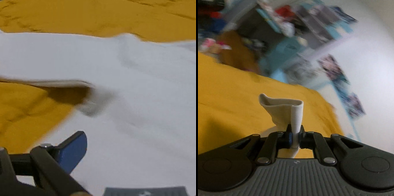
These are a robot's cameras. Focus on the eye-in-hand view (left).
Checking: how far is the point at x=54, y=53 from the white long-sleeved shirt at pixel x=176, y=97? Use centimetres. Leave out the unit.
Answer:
20.8
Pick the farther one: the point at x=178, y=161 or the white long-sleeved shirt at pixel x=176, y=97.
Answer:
white long-sleeved shirt at pixel x=176, y=97
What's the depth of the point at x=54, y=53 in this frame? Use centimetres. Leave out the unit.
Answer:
35.2
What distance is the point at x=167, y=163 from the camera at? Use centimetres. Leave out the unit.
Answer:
21.3
